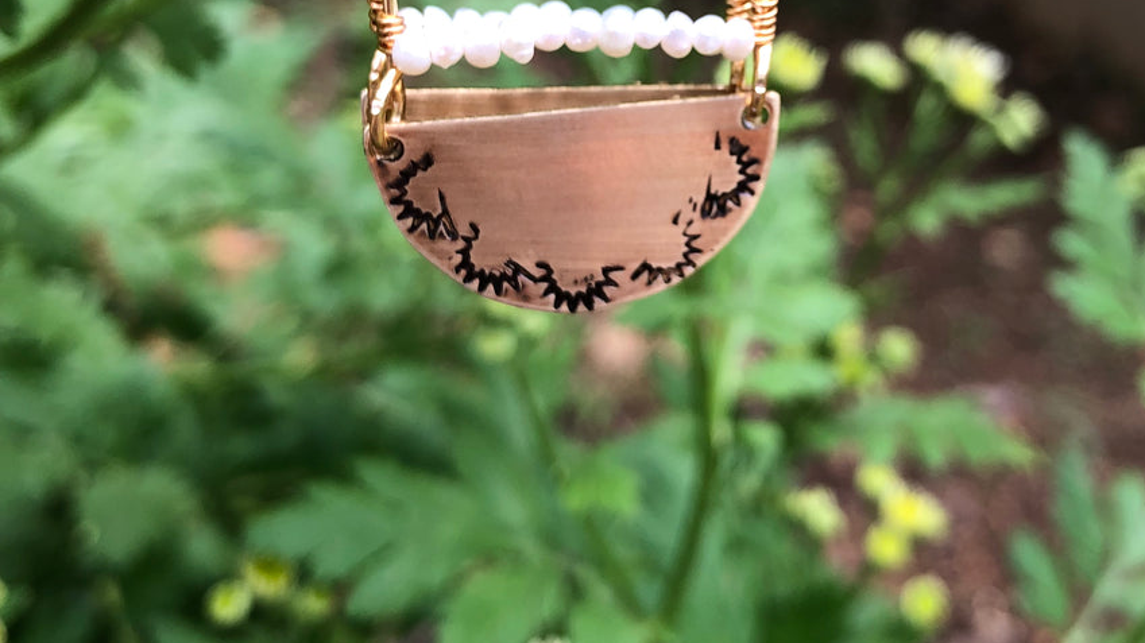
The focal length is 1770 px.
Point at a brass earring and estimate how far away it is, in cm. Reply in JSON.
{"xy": [568, 144], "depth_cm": 11.2}
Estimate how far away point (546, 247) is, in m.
0.12
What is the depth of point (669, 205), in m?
0.12
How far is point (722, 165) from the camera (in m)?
0.12
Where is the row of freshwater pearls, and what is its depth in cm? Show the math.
Location: (561, 33)
Edges: (393, 43), (751, 33)
Size in pixels = sqrt((751 - 393)^2 + (43 - 33)^2) = 358 px
Real size ≈ 2.3 cm
Distance from the camera = focal length * real size / size in pixels = 1770 * 2.3 / 358 = 11.4 cm
